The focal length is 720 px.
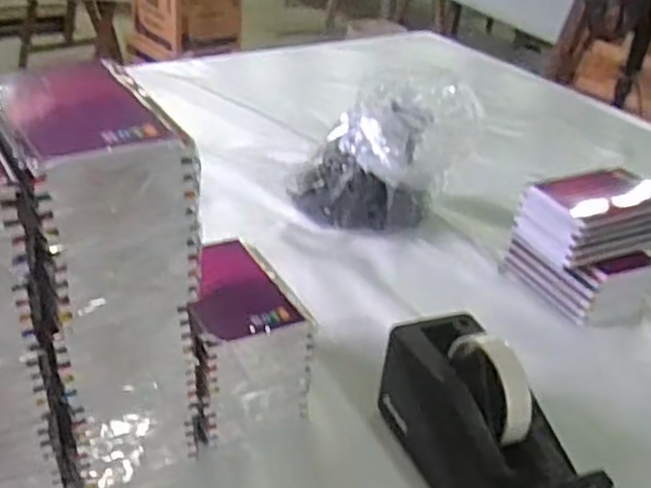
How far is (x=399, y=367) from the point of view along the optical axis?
57.9 centimetres

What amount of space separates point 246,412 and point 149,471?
3.37 inches

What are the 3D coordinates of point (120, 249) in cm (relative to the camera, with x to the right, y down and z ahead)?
(-11.9, 0.3, 41.4)

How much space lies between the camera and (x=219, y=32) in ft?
7.571

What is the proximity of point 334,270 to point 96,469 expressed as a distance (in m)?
0.357

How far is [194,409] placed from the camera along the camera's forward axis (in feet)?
1.749

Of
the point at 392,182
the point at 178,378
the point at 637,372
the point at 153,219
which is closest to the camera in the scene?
the point at 153,219

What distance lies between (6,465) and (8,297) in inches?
5.44

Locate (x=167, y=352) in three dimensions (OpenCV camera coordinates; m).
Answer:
(-0.107, 0.073, 0.482)

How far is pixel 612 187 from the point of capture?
0.793 metres

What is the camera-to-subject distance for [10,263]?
365mm

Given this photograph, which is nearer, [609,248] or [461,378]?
[461,378]

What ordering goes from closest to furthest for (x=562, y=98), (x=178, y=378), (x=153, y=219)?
(x=153, y=219) < (x=178, y=378) < (x=562, y=98)

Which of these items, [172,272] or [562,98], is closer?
[172,272]

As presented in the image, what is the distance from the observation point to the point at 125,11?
2.475 metres

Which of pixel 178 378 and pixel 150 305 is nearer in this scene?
pixel 150 305

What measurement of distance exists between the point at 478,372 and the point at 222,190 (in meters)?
0.540

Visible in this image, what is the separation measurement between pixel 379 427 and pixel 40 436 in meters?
0.275

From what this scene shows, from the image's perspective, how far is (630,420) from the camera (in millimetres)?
685

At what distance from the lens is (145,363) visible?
18.79 inches

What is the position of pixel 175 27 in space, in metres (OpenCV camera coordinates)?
(-0.454, -0.649, 2.202)

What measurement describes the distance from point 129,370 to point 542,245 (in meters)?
0.466

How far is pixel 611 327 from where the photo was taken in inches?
30.09
